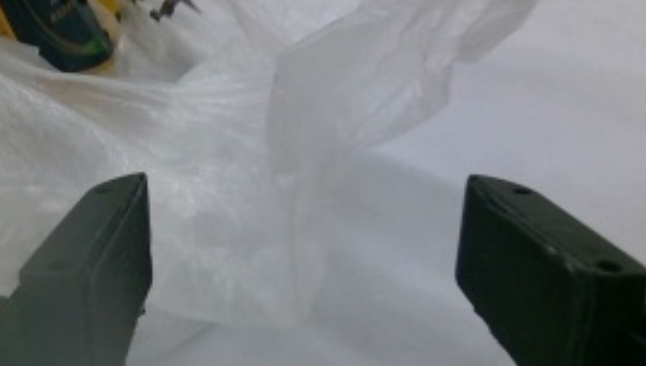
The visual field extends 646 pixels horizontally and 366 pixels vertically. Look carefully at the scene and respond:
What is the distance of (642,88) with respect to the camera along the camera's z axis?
0.760 feet

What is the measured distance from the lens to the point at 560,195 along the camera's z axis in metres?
0.200

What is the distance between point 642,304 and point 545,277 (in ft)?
0.037

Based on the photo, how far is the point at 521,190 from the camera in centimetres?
9.7

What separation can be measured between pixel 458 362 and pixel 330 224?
0.062 metres

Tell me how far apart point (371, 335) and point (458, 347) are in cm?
2.6

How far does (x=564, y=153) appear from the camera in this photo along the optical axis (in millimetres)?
212

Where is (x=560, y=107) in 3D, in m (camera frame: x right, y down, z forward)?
(0.095, -0.031, 0.227)

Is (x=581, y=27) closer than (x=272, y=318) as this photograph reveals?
No

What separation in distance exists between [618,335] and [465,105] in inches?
6.57

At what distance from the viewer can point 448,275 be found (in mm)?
181

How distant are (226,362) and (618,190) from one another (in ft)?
0.490

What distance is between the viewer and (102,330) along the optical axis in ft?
0.229

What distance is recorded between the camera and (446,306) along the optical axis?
174 millimetres

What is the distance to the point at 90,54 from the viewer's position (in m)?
0.207

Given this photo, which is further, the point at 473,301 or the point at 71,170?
the point at 71,170

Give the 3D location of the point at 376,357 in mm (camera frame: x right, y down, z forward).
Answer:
(16, 53, 164)

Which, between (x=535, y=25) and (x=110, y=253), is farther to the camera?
(x=535, y=25)

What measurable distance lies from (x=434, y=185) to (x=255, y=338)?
0.088 m

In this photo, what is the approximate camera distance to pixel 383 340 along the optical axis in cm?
16.7

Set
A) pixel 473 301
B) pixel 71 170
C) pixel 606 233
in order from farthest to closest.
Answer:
pixel 606 233 > pixel 71 170 > pixel 473 301

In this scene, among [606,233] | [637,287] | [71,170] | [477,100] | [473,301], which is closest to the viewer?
[637,287]

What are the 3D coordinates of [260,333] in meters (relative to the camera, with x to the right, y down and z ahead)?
(-0.021, 0.048, 0.169)
